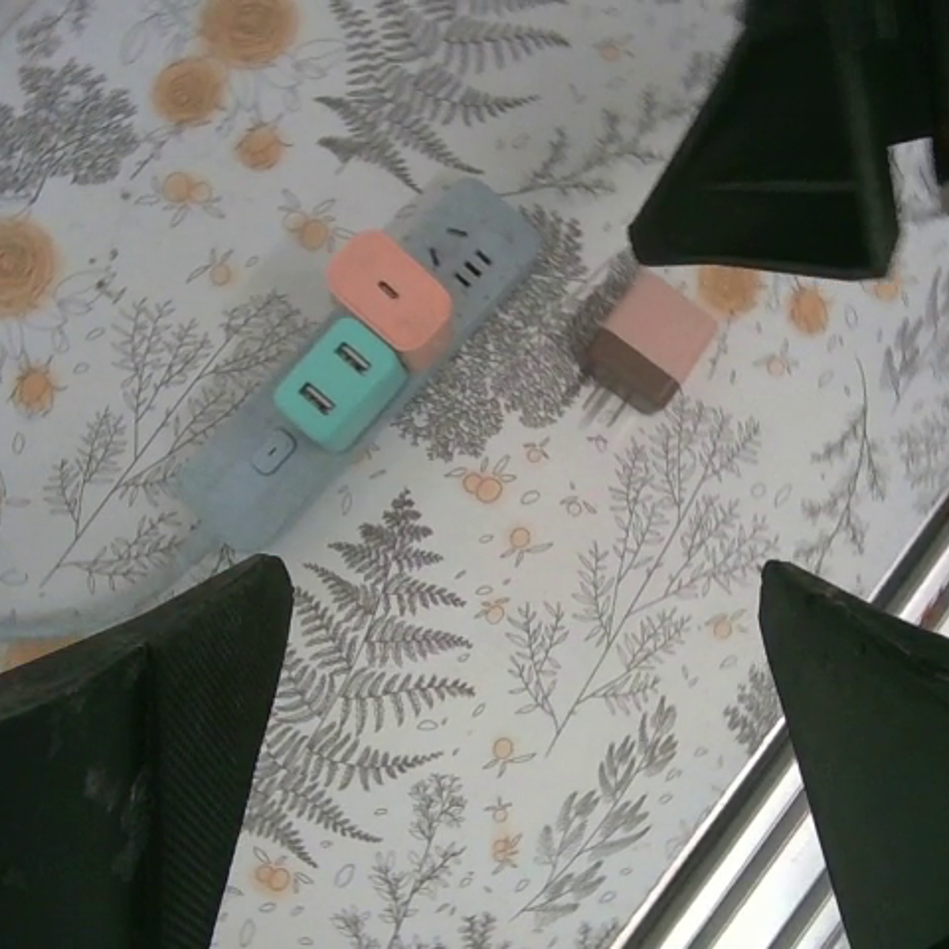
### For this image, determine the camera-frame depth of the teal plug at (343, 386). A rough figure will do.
258 mm.

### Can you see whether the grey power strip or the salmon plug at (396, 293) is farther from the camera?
The grey power strip.

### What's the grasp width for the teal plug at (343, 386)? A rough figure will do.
41 mm.

